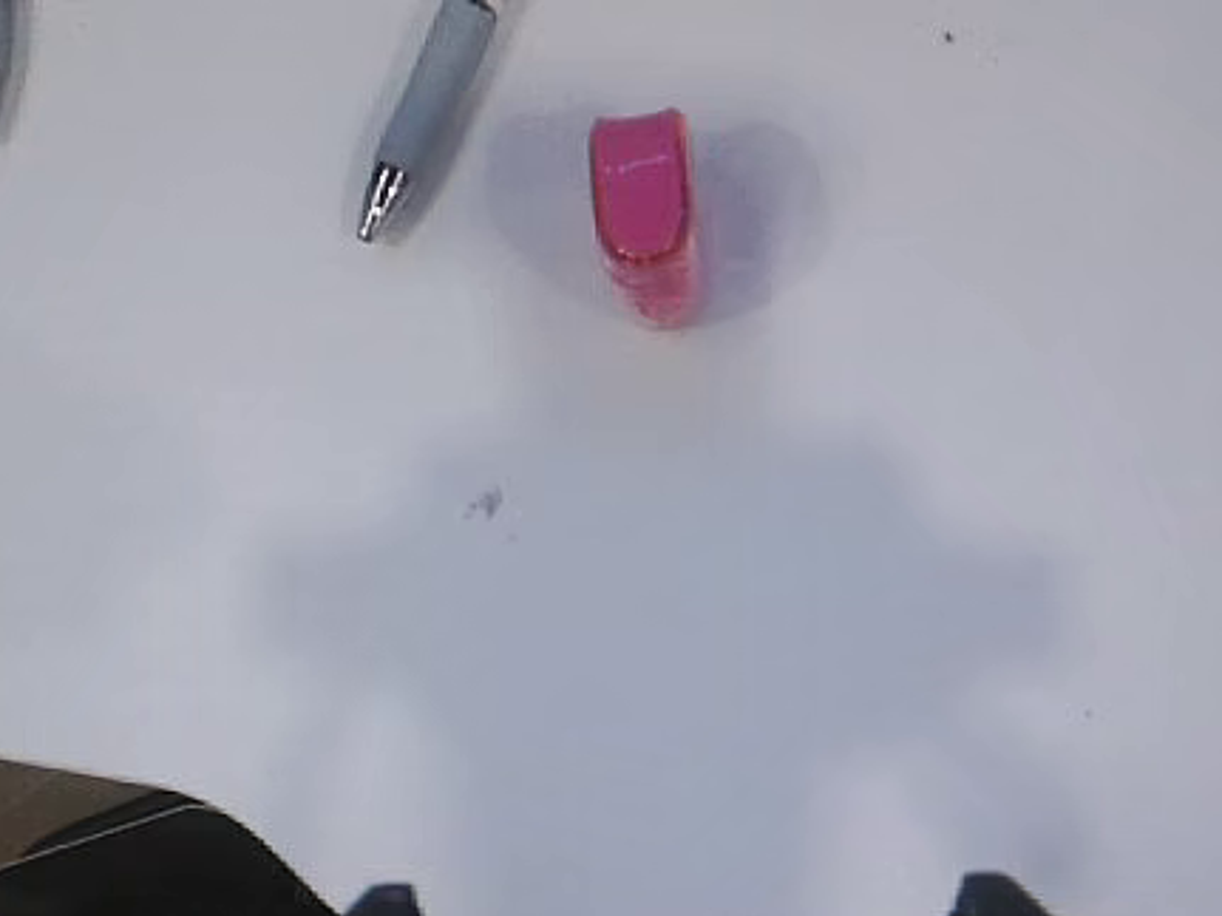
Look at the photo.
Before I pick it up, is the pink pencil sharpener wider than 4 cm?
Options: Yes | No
No
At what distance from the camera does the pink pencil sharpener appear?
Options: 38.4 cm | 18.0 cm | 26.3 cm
26.3 cm
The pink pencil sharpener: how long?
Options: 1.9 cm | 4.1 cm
4.1 cm
